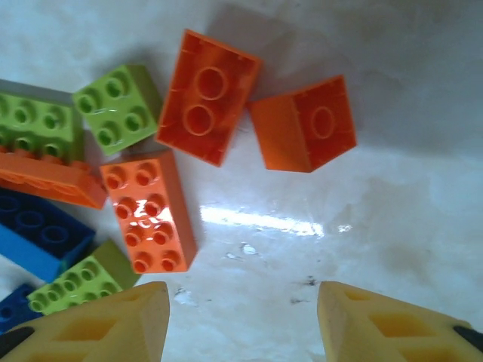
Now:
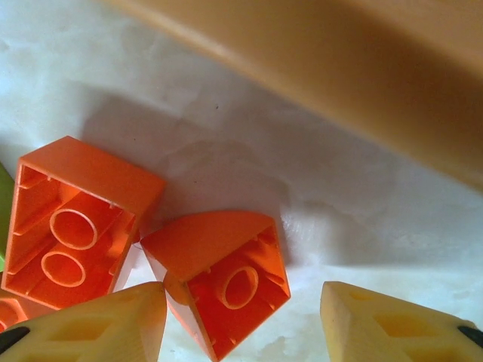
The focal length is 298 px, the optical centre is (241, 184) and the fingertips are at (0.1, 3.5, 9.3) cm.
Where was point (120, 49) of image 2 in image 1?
out of view
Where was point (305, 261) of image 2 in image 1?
[364, 124]
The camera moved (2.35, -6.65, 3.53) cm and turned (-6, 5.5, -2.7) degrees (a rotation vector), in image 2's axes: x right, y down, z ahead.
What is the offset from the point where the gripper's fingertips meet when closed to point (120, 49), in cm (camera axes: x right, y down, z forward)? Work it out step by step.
In image 1: out of view, so can't triangulate
Depth by eye ≈ 7.9 cm
Right of the camera = (x - centre x) · depth / focal length = (120 - 241) · 7.9 / 298 = -3.2 cm
Down from the camera = (y - centre y) · depth / focal length = (49 - 184) · 7.9 / 298 = -3.6 cm
Offset = (right, down, depth) - fingertips = (-3.2, -3.6, 7.9) - (0.1, 3.5, 9.3) = (-3.3, -7.1, -1.4) cm
Between the fingers? no
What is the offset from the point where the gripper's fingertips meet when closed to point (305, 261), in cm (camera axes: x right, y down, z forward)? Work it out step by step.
In image 1: (364, 124)
Lens distortion: small
Corrected for the turn = (364, 124) rotated by (6, -5.5, 2.7) degrees = (338, 99)
Disparity in y = 99 - 261 = -162 px
Pixels from centre = 99 - 184 = -85 px
Depth = (focal length · move down - pixels from centre · move ahead) / disparity = (298 · (-6.65) - (-85) · 3.53) / (-162) = (-1981.7 - (-300.05)) / (-162) = -1681.65 / (-162) = 10.4 cm
Right of the camera = (x - centre x) · depth / focal length = (305 - 241) · 10.4 / 298 = 2.2 cm
Down from the camera = (y - centre y) · depth / focal length = (261 - 184) · 10.4 / 298 = 2.7 cm
Offset = (right, down, depth) - fingertips = (2.2, 2.7, 10.4) - (0.1, 3.5, 9.3) = (2.1, -0.8, 1.1) cm
Between the fingers? maybe
